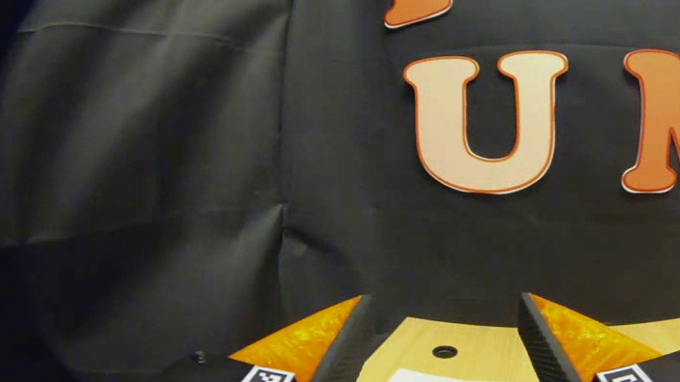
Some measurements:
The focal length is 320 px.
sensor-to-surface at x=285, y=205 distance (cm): 80
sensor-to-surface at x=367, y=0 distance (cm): 70
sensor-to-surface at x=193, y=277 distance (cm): 62
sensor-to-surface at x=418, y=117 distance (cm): 64
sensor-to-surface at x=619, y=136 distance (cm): 39
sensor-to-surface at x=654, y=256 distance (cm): 37
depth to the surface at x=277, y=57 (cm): 74
